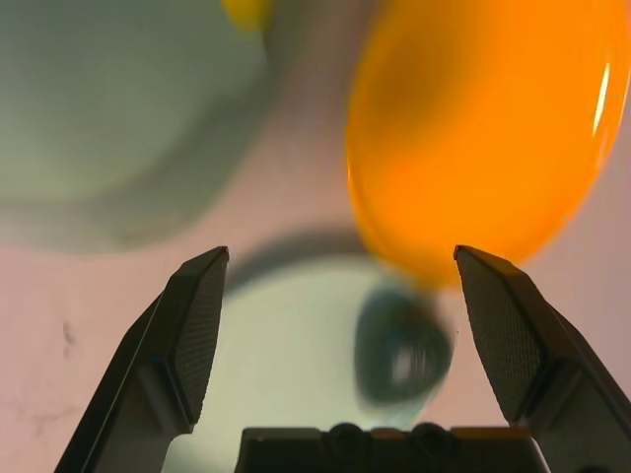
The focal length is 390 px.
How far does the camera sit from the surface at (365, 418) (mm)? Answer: It's about 285 mm away.
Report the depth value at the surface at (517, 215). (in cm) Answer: About 25.8 cm.
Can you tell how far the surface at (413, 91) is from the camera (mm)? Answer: 202 mm.
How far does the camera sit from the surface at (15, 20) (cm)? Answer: Roughly 13.9 cm from the viewpoint.
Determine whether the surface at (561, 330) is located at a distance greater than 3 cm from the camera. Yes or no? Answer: yes
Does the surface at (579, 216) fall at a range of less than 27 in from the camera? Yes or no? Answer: yes
